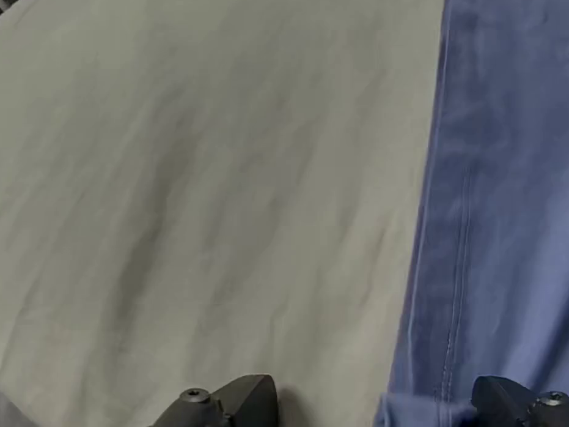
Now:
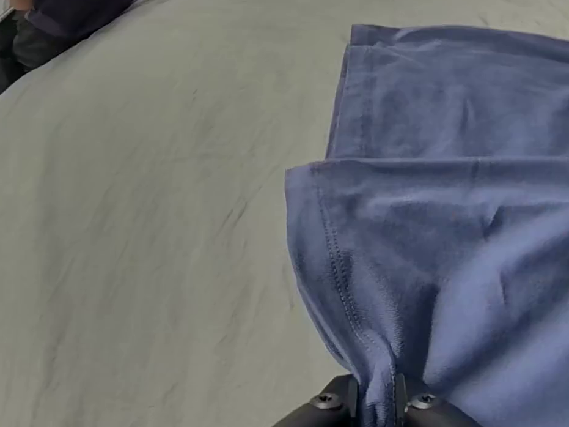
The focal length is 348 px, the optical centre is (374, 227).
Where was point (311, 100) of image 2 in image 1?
out of view
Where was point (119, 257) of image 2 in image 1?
[250, 52]
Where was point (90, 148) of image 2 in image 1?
out of view
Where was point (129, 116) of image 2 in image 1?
out of view
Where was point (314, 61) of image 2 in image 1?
out of view
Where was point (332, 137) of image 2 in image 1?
[446, 8]
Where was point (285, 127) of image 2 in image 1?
out of view
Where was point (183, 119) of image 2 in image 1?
out of view
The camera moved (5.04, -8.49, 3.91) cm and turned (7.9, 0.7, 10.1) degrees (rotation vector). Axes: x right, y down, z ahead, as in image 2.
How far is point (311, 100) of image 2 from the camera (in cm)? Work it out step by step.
Match in image 1: out of view, so can't triangulate
Depth ≈ 23.6 cm
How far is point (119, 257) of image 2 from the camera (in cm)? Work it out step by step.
Match in image 1: (250, 52)
Lens distortion: too large to triangulate
Depth ≈ 16.6 cm
